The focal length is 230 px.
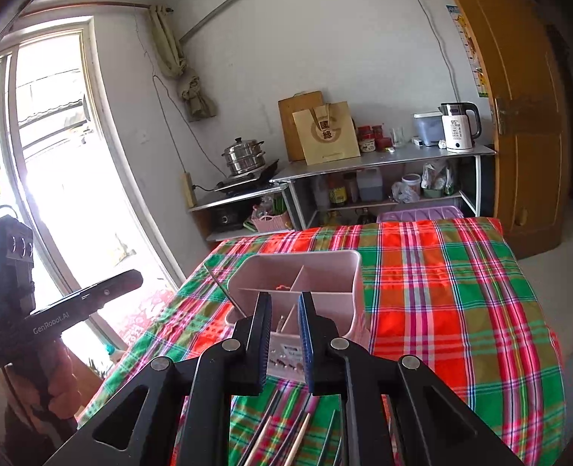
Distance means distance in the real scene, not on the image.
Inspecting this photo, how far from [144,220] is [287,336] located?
4.511 ft

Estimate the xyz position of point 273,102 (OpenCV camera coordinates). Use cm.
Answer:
(-8.3, -90.0, 142.2)

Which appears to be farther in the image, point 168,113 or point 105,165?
point 168,113

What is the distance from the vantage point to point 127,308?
1.803 metres

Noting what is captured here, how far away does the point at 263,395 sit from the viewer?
0.814 ft

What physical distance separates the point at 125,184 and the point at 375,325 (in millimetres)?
1437

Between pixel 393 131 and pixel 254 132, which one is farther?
pixel 254 132

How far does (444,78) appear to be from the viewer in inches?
37.12

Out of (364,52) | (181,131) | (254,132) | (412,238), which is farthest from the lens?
(254,132)

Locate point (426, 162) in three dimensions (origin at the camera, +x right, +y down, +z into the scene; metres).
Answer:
(0.785, -0.399, 1.086)

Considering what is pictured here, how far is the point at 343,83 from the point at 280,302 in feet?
4.762

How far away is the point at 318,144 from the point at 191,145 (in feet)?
3.003

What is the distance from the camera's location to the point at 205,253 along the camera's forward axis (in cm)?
159.5

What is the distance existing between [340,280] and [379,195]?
124.8cm

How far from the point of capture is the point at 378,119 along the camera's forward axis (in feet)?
4.108

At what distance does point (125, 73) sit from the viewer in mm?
939

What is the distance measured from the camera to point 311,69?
1227mm

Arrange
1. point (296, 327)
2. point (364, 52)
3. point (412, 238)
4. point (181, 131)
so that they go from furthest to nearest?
point (181, 131)
point (364, 52)
point (412, 238)
point (296, 327)

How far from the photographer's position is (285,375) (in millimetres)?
264

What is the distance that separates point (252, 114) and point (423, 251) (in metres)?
1.505

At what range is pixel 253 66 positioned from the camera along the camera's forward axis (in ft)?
4.316

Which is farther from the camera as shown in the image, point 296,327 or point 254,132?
point 254,132

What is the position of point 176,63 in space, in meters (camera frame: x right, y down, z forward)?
(-0.765, -1.208, 1.170)
